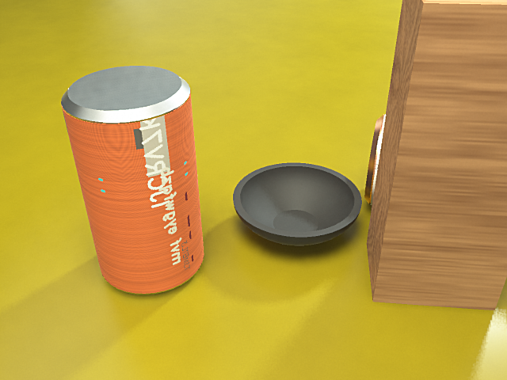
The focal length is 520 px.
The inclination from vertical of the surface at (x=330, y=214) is 57°.
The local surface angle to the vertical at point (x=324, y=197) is 51°.
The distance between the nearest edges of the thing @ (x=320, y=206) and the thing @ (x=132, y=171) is 0.025 metres.
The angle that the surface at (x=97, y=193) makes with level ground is 90°.
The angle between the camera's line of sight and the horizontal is 34°.
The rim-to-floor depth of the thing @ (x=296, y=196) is 0.023 metres.
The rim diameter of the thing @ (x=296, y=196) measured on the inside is 0.077 metres.
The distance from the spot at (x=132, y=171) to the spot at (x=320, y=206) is 0.160 metres.
